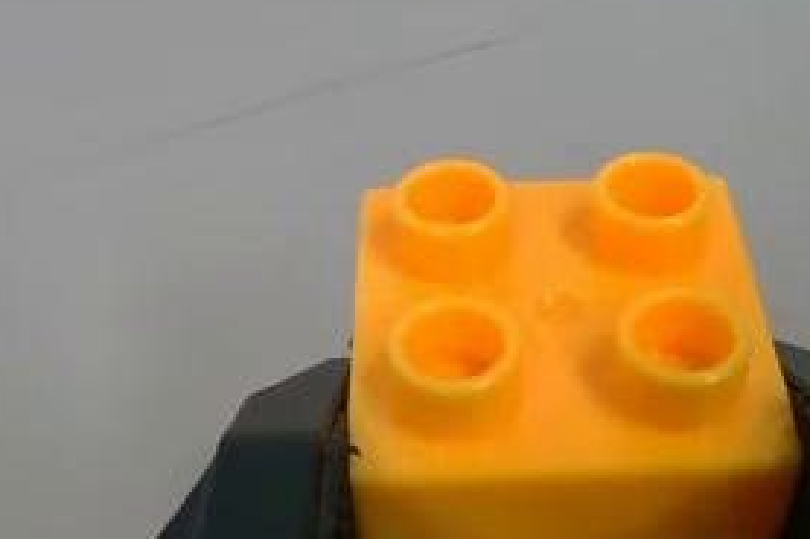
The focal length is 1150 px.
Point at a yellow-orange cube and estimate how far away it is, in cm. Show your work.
Pixel: (566, 438)
Edges: (357, 449), (794, 430)
Size in pixels = sqrt((794 - 357)^2 + (449 - 430)^2) = 437 px
Actual size ≈ 3.0 cm
Distance = focal length * actual size / size in pixels = 1150 * 3.0 / 437 = 7.9 cm
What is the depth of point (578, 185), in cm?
9.8
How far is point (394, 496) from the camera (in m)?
0.079
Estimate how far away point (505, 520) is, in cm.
8.0
